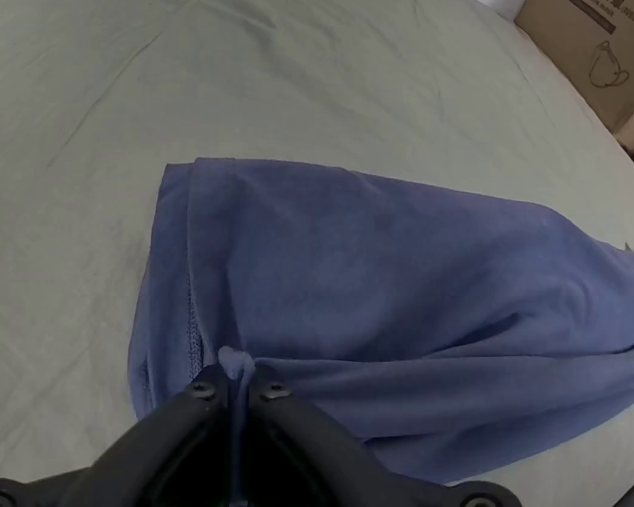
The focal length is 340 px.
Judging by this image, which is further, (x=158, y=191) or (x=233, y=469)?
(x=158, y=191)

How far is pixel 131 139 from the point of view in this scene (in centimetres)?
16.4

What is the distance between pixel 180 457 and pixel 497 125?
385 mm

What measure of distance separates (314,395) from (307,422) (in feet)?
0.161

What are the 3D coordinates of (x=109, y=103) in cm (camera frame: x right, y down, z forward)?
(-12.6, -9.3, 17.1)

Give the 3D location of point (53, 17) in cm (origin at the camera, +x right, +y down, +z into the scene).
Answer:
(-24.0, -22.7, 20.2)

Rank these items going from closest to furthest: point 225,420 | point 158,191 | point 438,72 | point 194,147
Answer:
point 225,420
point 158,191
point 194,147
point 438,72

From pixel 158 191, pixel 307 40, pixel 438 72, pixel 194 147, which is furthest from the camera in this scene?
pixel 438 72

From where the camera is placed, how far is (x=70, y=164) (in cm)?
14.3

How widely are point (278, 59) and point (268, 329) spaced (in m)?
0.221

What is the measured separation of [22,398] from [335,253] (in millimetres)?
144

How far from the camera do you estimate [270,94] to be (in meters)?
0.220

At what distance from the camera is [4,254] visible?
0.359ft

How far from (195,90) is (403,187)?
14.8cm

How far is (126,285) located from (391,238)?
0.397 feet

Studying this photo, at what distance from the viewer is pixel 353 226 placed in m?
0.158

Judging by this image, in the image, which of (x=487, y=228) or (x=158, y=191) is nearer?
(x=158, y=191)

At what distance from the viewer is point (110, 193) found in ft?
0.474

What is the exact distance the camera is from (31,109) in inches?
5.87

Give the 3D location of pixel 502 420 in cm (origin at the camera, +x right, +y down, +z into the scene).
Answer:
(9.1, 7.8, 13.8)

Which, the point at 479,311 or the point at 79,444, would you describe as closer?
the point at 79,444

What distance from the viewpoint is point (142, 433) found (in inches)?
2.57

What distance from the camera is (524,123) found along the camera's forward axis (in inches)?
14.08
